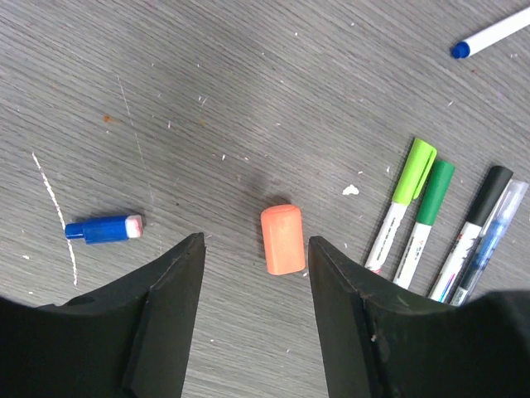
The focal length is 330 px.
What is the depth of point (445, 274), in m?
0.23
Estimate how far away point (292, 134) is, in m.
0.19
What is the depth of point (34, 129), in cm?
17.0
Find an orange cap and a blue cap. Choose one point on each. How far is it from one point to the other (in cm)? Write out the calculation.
Orange cap: at (280, 220), depth ≈ 18.7 cm
Blue cap: at (105, 230), depth ≈ 17.7 cm
Gap across the image ≈ 9.6 cm
Depth gap = 18.7 - 17.7 = 1.0 cm
Distance = sqrt(gap across the image^2 + depth gap^2) = sqrt(9.6^2 + 1.0^2) = 9.7 cm
